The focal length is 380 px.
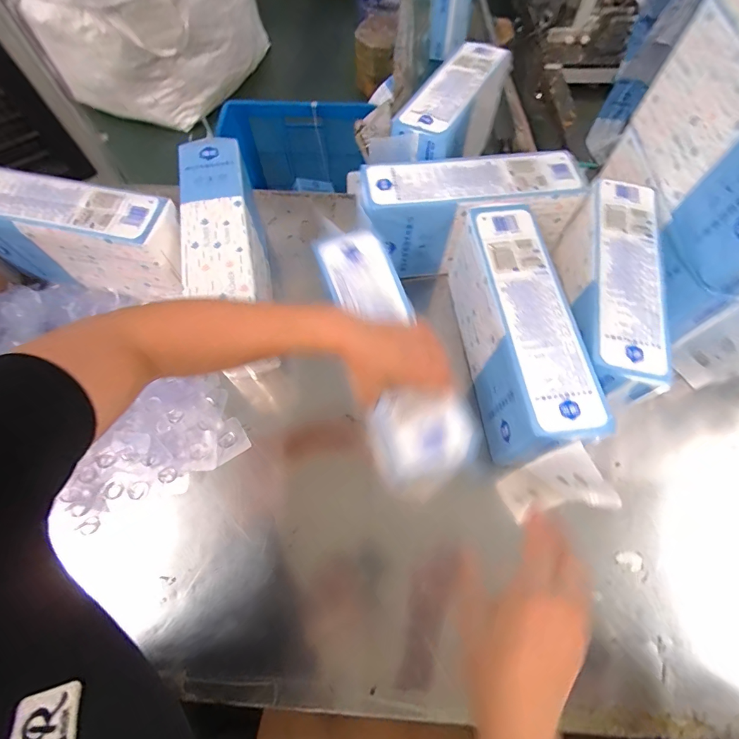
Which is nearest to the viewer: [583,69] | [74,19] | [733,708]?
[733,708]

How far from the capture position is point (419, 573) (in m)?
0.769

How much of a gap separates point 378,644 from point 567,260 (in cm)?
77.4

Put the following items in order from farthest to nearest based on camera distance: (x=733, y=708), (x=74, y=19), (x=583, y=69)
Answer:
1. (x=583, y=69)
2. (x=74, y=19)
3. (x=733, y=708)

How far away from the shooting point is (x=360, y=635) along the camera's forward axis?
0.756 metres

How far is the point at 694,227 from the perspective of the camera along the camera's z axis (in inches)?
18.55

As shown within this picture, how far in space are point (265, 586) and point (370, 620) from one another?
38.3 cm

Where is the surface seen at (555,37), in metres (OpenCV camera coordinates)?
(1.002, -1.780, 2.026)

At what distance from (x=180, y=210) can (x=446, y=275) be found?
0.414 m

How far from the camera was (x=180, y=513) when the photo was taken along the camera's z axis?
50.9cm

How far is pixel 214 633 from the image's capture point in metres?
0.457

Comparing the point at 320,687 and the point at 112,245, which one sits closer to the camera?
the point at 320,687

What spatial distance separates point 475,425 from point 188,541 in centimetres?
42.4

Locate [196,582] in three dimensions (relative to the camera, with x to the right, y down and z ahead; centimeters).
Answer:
(-21.5, 26.6, 48.0)

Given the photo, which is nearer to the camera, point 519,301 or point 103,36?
point 519,301

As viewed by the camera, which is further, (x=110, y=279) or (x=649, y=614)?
(x=110, y=279)

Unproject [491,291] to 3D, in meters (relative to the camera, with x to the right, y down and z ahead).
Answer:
(0.153, -0.097, 0.474)

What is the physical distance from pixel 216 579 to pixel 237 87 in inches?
89.54

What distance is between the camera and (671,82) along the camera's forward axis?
0.508 m

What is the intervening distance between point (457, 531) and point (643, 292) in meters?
0.543

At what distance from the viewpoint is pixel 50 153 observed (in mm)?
833

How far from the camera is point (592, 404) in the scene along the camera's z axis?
16.03 inches

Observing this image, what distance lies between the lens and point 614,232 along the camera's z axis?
501 mm
